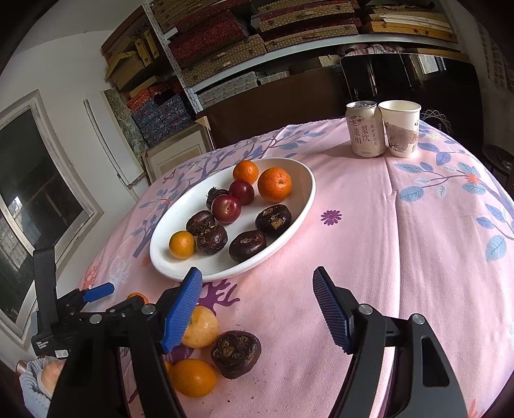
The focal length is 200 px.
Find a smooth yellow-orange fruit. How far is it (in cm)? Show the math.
Pixel: (182, 244)
Edge pixels: (182, 230), (182, 259)
Span in the image = 259 − 230 = 29 px
Real span ≈ 3.7 cm
Depth = focal length × real span / span in the image = 200 × 3.7 / 29 = 25.5 cm
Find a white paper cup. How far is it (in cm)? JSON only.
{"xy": [400, 115], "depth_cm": 19.8}
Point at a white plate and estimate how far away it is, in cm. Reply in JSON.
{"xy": [193, 204], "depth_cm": 35.7}
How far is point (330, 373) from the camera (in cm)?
10.4
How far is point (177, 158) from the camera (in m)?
1.256
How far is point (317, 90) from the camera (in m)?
0.863
